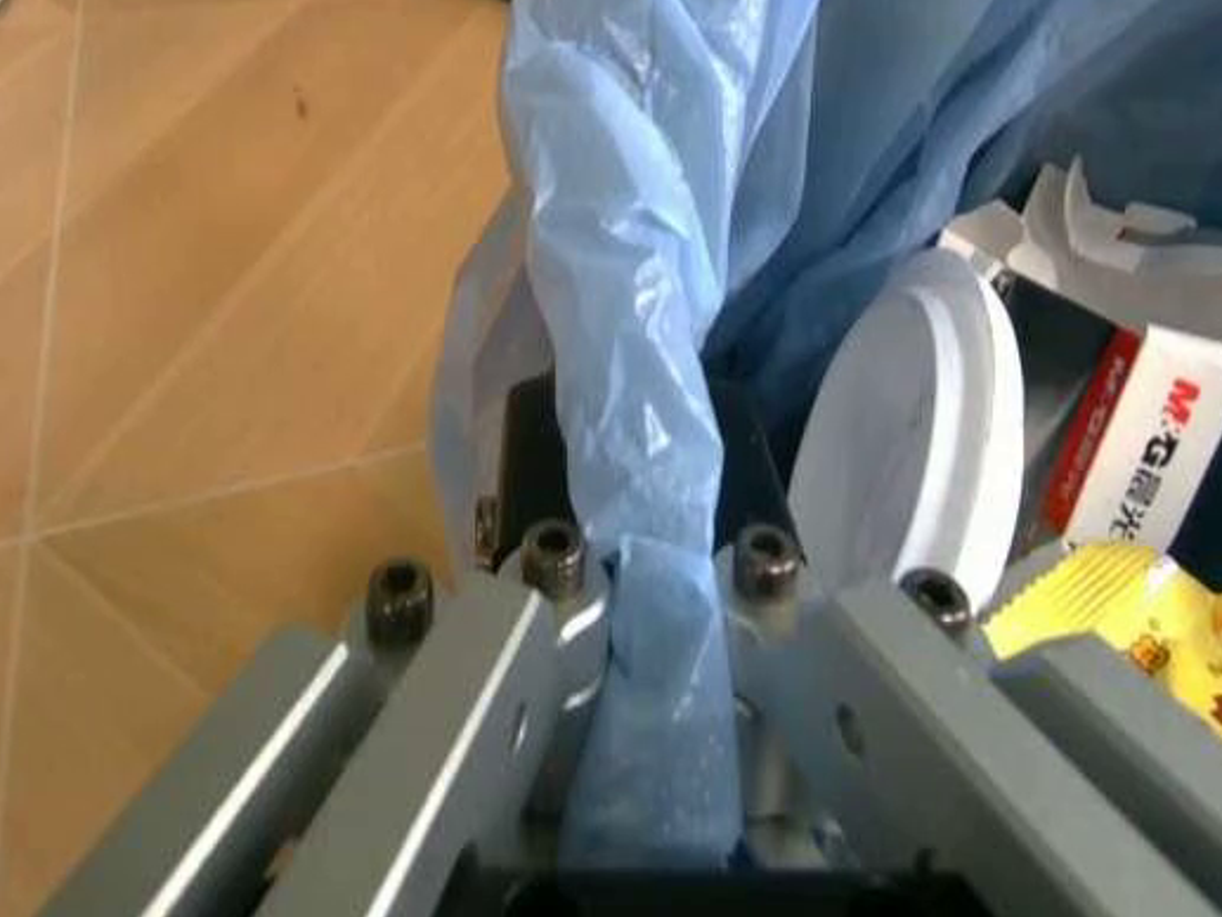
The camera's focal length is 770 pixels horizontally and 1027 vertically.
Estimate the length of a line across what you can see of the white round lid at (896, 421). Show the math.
Actual size ≈ 4.6 cm
Edges: (813, 411), (1022, 438)
Apparent size = √((1022 - 813)² + (438 - 411)²) = 211 px
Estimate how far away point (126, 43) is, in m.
0.68
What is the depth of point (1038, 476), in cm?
16.8
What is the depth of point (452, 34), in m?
0.74
